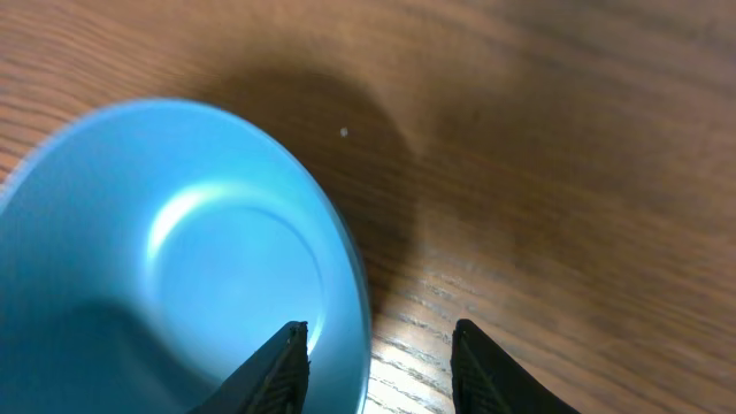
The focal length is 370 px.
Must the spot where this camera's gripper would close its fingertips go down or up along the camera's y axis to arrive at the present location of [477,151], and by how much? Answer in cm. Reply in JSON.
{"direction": "up", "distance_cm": 6.1}

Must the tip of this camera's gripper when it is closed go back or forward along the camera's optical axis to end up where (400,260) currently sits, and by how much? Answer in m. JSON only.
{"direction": "forward", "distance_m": 0.089}

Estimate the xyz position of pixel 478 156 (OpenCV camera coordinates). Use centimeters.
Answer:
(5.2, -2.5, 17.9)

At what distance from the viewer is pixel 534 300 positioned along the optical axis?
0.17 m

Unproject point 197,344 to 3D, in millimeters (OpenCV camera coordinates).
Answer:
(-92, 72, 196)

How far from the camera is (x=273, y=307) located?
0.627 ft

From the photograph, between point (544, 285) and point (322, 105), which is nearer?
point (544, 285)

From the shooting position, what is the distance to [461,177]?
180 mm

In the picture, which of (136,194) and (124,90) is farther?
(124,90)

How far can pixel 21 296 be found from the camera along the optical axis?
155mm

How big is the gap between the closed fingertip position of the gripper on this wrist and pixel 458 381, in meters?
0.04

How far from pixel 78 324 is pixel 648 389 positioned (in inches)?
10.11

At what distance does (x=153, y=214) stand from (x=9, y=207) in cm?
5.5

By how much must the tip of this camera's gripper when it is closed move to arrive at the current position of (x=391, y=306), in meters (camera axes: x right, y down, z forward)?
(0.012, 0.015, 0.089)

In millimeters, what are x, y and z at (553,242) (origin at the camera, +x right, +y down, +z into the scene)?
(84, 16, 170)

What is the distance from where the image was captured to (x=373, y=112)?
19.0cm

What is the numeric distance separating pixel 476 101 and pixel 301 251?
113mm

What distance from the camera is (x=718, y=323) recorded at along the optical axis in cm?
15.6

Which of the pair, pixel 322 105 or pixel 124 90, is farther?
pixel 124 90

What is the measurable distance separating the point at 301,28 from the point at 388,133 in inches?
3.01

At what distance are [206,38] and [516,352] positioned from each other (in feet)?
0.77

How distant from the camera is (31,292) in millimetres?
158

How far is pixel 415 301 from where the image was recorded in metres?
0.18

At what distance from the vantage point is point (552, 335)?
0.17 m
